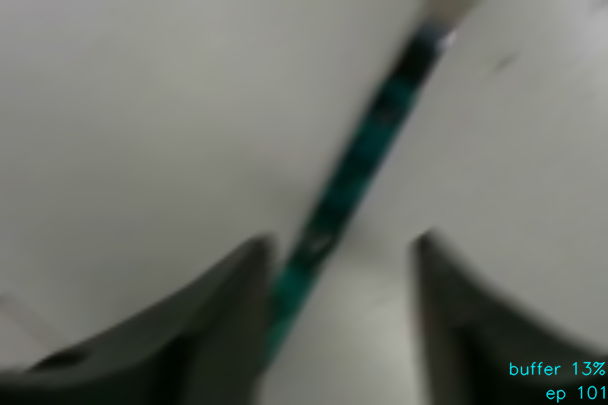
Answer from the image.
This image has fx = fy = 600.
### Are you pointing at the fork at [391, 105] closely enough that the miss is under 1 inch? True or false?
True

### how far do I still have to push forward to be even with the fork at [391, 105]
I'd say 2.1 inches.

